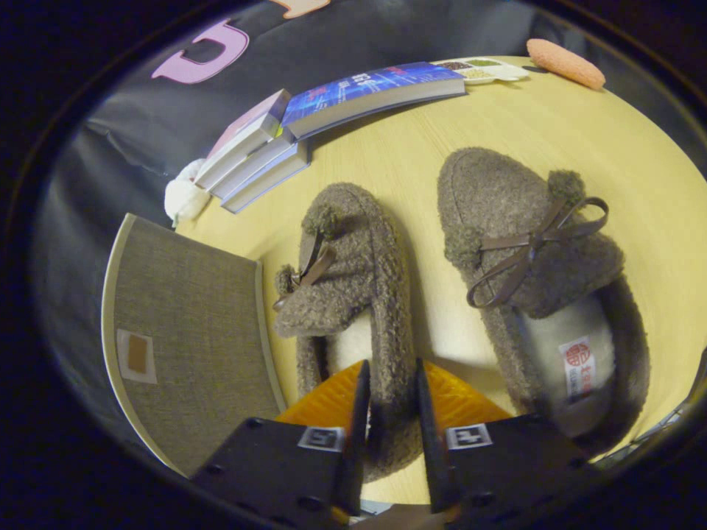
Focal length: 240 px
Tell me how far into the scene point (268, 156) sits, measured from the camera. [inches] Estimated at 11.6 in.
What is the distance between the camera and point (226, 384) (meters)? It's about 0.164 m away.
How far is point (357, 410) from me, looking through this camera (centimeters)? Estimated at 8.5 cm.
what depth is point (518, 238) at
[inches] 3.5 in or so.
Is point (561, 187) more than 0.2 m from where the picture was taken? No
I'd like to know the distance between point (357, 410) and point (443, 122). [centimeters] About 32.4 cm.
